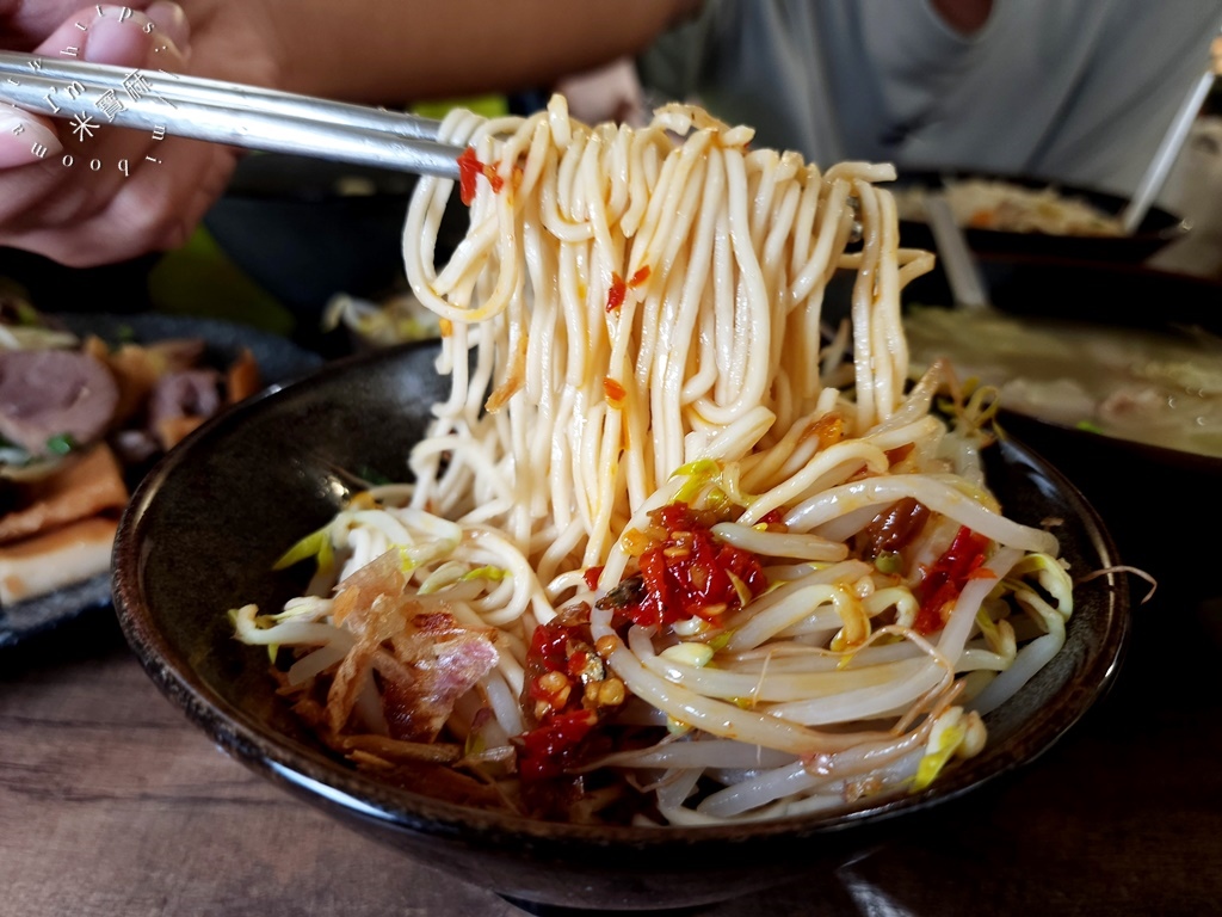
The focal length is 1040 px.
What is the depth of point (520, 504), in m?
0.26
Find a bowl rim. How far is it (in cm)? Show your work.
Location: (508, 825)
Endpoints: (128, 642), (1059, 737)
Size in the image = sqrt((1059 - 128)^2 + (737 - 642)^2) = 936 px
Real size ≈ 16.0 cm
Depth = focal length * real size / size in the image = 1040 * 16.0 / 936 = 17.8 cm
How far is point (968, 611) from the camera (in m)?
0.22
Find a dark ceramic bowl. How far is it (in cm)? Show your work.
Location: (1045, 241)
Endpoints: (896, 185), (1182, 237)
Size in the image = sqrt((1182 - 896)^2 + (237 - 185)^2) = 291 px
Real size ≈ 11.8 cm
Depth = focal length * real size / size in the image = 1040 * 11.8 / 291 = 42.2 cm
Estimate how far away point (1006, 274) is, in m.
0.39
